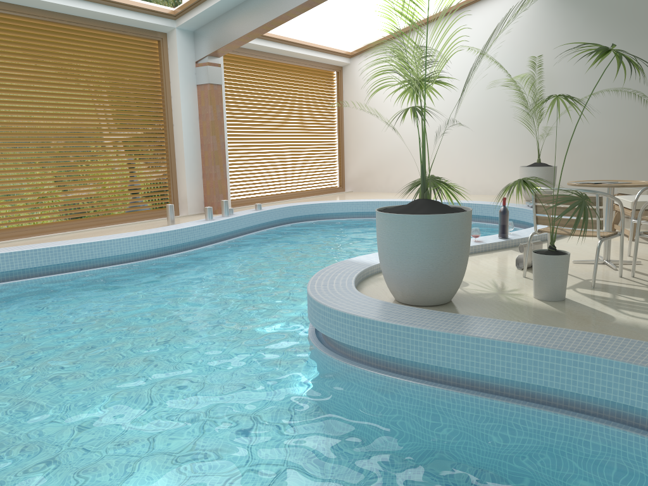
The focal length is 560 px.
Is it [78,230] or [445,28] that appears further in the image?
[445,28]

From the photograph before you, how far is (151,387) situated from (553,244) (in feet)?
9.12

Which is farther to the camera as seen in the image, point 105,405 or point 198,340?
point 198,340

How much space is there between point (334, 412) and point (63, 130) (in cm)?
697

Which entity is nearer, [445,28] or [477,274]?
[477,274]

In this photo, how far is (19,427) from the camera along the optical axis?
281 centimetres

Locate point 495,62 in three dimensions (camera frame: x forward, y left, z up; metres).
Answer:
(10.90, -3.34, 3.51)

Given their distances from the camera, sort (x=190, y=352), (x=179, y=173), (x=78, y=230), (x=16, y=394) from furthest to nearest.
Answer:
(x=179, y=173)
(x=78, y=230)
(x=190, y=352)
(x=16, y=394)

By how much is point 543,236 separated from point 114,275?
479 centimetres

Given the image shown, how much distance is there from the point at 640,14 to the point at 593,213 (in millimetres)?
7810

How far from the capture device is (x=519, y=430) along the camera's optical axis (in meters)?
2.65

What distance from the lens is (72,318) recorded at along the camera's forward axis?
4653 mm

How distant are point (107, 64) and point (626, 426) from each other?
8435 mm

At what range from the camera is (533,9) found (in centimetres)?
1094

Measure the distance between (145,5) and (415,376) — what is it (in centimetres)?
745

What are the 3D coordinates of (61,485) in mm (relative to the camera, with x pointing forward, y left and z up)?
(2302, 1079, -995)

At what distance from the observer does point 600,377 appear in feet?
8.69

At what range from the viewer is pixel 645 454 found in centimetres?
242

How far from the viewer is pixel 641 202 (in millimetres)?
6017

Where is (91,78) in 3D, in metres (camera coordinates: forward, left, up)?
(8.44, 3.50, 2.47)

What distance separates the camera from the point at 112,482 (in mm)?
2315

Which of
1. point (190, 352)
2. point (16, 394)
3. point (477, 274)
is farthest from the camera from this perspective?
point (477, 274)

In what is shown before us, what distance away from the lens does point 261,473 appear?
7.73ft
